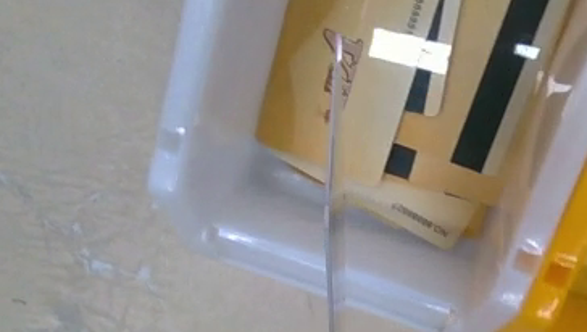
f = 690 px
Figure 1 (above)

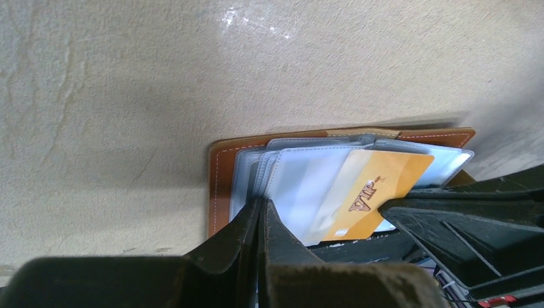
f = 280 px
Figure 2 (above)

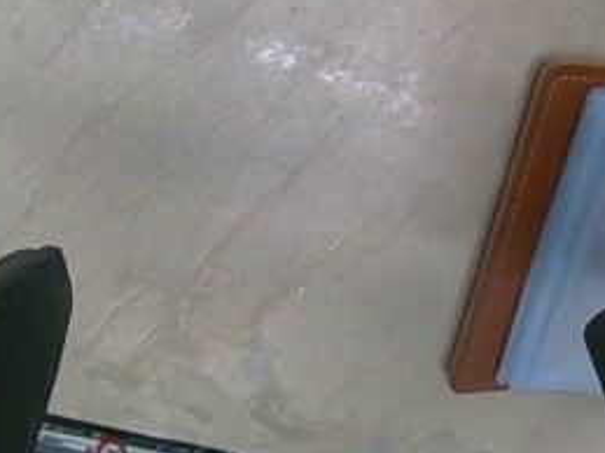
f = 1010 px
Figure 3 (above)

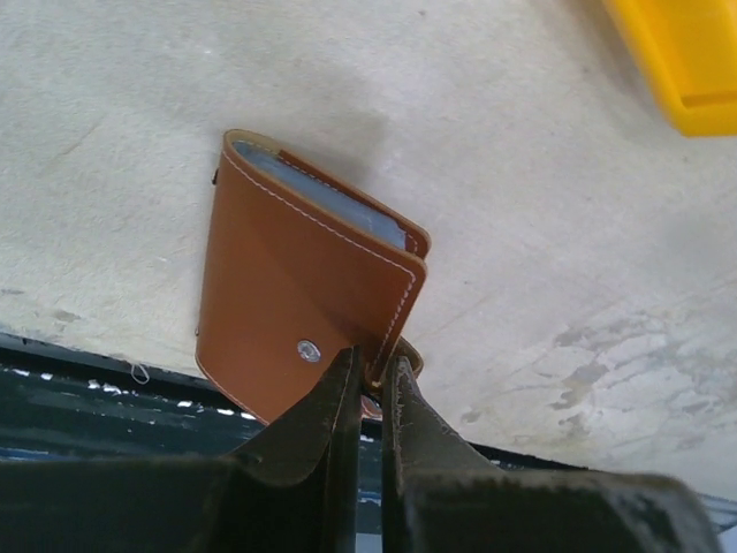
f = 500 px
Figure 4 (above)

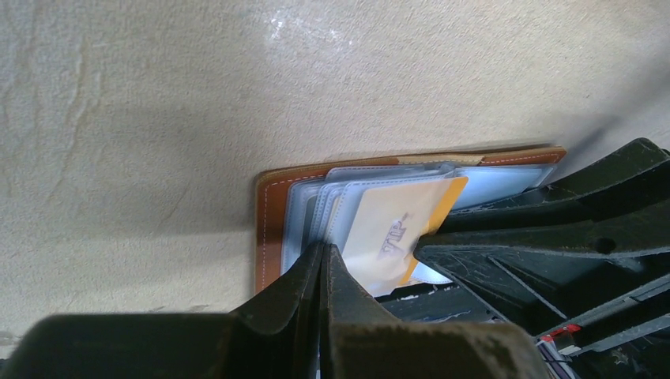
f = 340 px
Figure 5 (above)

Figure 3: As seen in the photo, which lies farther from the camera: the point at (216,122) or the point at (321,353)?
The point at (321,353)
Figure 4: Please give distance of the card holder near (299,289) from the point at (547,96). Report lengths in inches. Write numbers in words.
Four inches
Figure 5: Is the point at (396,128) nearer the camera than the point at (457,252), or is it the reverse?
The point at (396,128)
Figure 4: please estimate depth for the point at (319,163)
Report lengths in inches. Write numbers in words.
Seven inches
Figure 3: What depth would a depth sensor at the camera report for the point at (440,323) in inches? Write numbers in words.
Eleven inches
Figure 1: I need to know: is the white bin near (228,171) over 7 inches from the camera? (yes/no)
Yes
